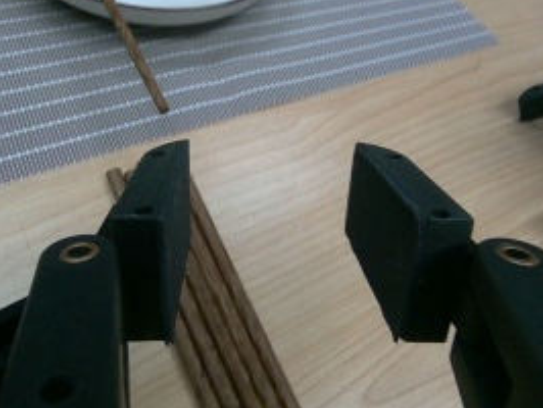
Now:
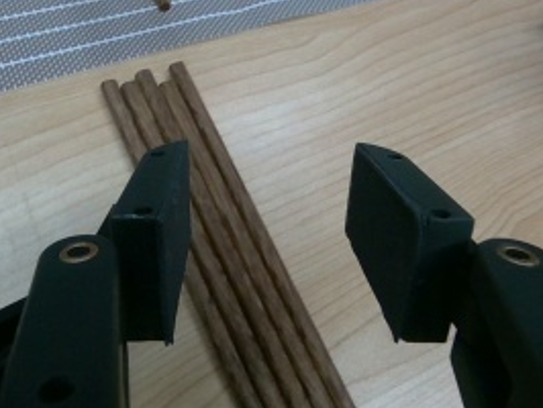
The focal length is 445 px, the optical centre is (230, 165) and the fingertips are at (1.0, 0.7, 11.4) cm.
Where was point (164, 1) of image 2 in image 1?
[159, 94]
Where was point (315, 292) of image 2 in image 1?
[295, 364]
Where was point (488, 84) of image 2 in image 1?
[452, 162]
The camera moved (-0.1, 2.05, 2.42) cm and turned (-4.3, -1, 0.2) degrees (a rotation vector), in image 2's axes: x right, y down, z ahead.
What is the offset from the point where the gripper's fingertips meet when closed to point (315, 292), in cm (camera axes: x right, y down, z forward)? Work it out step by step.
Same point in image 1: (295, 364)
Lens distortion: small
With the camera's turn undone = (295, 364) rotated by (4.3, 1, -0.2) degrees = (302, 325)
Disparity in y = 325 - 292 = 33 px
Pixels from centre = 325 - 165 = 160 px
Depth = (focal length * move down - pixels from centre * move ahead) / disparity = (445 * 2.05 - 160 * 2.42) / 33 = (912.25 - 387.2) / 33 = 525.05 / 33 = 15.9 cm
Right of the camera = (x - centre x) * depth / focal length = (315 - 230) * 15.9 / 445 = 3.0 cm
Down from the camera = (y - centre y) * depth / focal length = (292 - 165) * 15.9 / 445 = 4.5 cm
Offset = (right, down, depth) - fingertips = (3.0, 4.5, 15.9) - (1.0, 0.7, 11.4) = (2.0, 3.8, 4.5) cm
Between the fingers? no
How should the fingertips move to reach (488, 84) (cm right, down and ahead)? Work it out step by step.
Same point in image 1: (452, 162)
Lens distortion: small
With the camera's turn undone = (452, 162) rotated by (4.3, 1, -0.2) degrees = (462, 128)
Disparity in y = 128 - 84 = 44 px
Pixels from centre = 128 - 165 = -37 px
Depth = (focal length * move down - pixels from centre * move ahead) / disparity = (445 * 2.05 - (-37) * 2.42) / 44 = (912.25 - (-89.54)) / 44 = 1001.79 / 44 = 22.8 cm
Right of the camera ~ 13.4 cm
Down from the camera ~ -4.2 cm
Offset = (right, down, depth) - fingertips = (13.4, -4.2, 22.8) - (1.0, 0.7, 11.4) = (12.4, -4.9, 11.4) cm
Between the fingers? no
